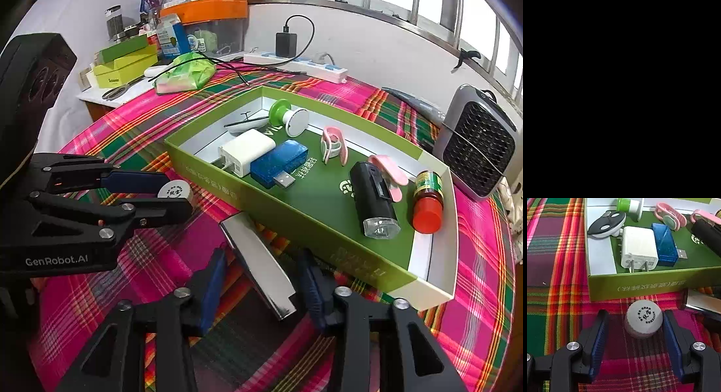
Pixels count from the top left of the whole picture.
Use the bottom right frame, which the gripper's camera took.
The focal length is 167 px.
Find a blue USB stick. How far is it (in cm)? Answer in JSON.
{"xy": [666, 245], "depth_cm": 16.6}
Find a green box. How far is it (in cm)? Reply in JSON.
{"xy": [672, 281], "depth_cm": 13.2}
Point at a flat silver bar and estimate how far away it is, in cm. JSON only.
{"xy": [707, 305], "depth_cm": 13.9}
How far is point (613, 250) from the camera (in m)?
0.167
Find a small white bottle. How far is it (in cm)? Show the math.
Pixel: (644, 320)
Edges: (638, 338), (649, 300)
Apparent size = √((649 − 638)² + (338 − 300)²) = 40 px
Actual size ≈ 2.9 cm
Depth = focal length × actual size / apparent size = 167 × 2.9 / 40 = 12.1 cm
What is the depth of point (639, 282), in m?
0.122
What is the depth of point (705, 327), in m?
0.133
